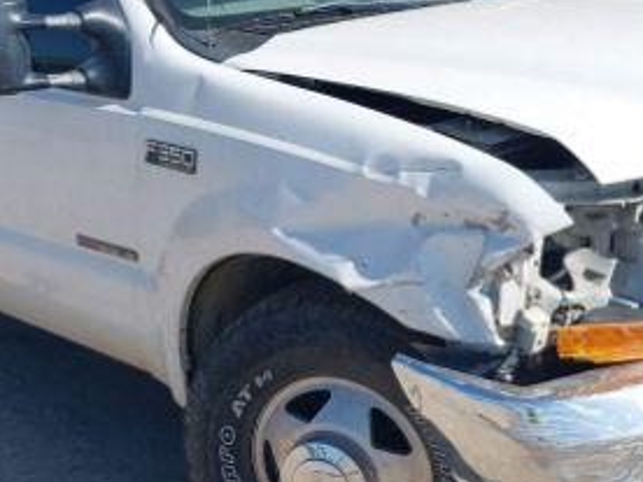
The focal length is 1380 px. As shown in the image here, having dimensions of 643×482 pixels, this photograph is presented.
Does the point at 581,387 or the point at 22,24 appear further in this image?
the point at 22,24

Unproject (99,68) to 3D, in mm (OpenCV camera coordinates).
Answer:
(-603, -467, 3734)

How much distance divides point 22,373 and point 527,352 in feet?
10.3

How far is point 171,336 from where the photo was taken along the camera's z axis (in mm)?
3751

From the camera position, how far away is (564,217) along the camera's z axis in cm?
277

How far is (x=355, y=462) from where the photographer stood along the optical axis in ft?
10.8

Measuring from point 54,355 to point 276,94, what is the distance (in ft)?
8.85

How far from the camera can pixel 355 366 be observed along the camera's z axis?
322 cm

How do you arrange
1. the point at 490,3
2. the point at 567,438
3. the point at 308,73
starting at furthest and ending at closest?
the point at 490,3
the point at 308,73
the point at 567,438

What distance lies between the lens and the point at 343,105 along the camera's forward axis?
10.5ft

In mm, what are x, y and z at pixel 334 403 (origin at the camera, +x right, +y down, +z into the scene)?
(31, 395, 3343)

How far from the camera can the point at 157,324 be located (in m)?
3.80

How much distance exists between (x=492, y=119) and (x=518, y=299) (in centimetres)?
39

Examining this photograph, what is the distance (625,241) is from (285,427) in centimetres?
98

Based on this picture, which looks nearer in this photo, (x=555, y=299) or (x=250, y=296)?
(x=555, y=299)

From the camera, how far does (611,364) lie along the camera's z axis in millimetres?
2873

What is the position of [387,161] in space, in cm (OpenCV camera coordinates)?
(14, -17, 302)

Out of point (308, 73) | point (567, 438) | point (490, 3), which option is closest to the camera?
point (567, 438)

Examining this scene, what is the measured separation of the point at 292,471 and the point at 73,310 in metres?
1.06

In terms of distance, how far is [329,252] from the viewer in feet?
10.3

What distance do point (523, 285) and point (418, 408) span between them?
1.15 ft

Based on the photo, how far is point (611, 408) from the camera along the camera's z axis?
2754mm

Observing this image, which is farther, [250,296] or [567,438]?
[250,296]
